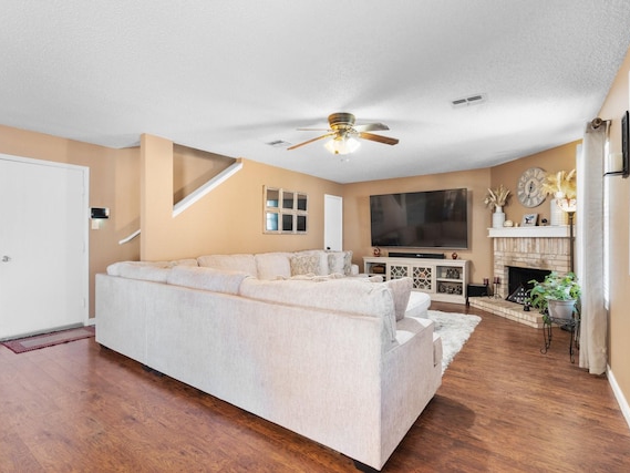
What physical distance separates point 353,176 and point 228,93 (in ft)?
13.9

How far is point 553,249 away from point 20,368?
6.20 metres

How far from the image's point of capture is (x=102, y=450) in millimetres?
1864

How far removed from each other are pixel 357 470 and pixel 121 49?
9.33ft

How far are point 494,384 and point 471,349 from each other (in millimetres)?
846

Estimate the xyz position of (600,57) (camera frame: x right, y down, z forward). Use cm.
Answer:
(194, -122, 226)

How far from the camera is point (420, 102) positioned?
303 centimetres

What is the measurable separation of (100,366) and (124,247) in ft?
7.05

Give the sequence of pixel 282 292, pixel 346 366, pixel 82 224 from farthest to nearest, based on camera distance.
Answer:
pixel 82 224 > pixel 282 292 > pixel 346 366

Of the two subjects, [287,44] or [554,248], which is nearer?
[287,44]

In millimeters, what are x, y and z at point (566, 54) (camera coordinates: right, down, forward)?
(1692, -1222, 2240)

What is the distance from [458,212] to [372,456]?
17.3 ft

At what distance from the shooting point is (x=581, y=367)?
295 centimetres

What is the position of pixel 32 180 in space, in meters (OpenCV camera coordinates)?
(-3.31, -0.66, 3.96)

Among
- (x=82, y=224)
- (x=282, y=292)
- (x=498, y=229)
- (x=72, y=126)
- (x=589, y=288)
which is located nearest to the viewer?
(x=282, y=292)

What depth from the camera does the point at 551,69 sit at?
244 centimetres

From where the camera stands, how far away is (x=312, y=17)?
186 cm

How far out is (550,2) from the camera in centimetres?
174

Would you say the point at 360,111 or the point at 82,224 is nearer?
the point at 360,111

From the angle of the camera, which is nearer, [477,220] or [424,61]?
[424,61]

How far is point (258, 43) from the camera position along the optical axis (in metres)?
2.11

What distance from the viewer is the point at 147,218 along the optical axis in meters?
3.98

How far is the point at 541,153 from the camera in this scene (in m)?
4.83
